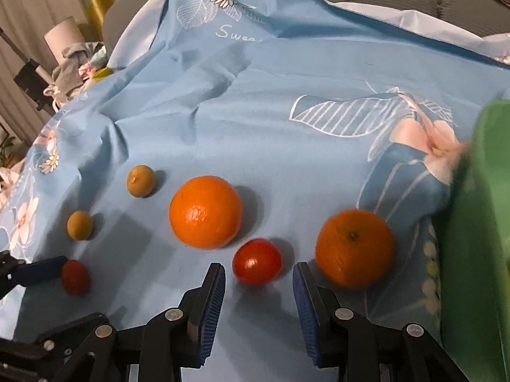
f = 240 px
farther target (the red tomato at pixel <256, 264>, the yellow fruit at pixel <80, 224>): the yellow fruit
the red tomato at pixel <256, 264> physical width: 2.7 cm
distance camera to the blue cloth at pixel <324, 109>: 16.6 cm
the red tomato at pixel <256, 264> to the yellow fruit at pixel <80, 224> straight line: 16.1 cm
